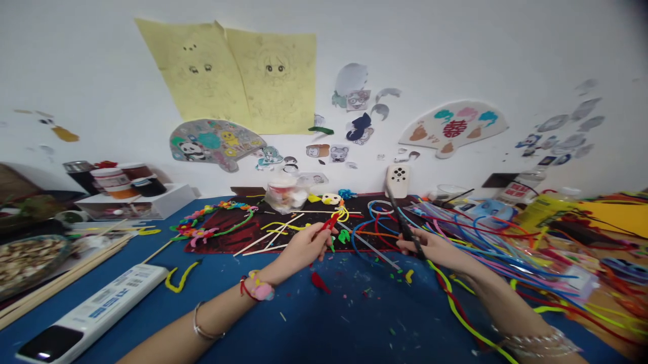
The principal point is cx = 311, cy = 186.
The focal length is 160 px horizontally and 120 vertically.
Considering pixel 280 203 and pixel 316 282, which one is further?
pixel 280 203

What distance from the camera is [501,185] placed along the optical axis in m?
0.676

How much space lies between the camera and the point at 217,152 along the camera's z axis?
560 mm

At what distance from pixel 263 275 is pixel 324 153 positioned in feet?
1.582

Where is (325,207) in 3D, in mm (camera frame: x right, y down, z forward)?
(47, 99, 557)

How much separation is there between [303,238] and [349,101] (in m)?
0.500

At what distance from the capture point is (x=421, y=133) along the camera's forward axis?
0.524 metres

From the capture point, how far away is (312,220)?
0.483 metres

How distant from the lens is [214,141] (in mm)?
531

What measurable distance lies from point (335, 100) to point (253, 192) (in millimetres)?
523

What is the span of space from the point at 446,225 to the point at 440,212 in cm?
6.4

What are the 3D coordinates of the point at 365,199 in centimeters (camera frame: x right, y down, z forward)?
(20.5, 6.7, 61.1)

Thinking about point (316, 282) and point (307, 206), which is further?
point (307, 206)

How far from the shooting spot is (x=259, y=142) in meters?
0.532

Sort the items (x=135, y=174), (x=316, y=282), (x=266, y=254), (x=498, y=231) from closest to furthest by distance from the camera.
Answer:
(x=316, y=282) < (x=266, y=254) < (x=498, y=231) < (x=135, y=174)

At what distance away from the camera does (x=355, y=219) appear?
49.4 cm

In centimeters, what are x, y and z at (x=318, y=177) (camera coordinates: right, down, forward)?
(2.4, -4.2, 62.9)

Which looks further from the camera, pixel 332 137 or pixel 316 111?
pixel 332 137

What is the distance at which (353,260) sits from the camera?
0.360 m

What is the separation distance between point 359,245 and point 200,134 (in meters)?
0.647

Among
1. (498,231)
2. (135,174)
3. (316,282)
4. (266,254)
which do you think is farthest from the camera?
(135,174)

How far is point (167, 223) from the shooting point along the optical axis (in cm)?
49.7

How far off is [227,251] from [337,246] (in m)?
0.263
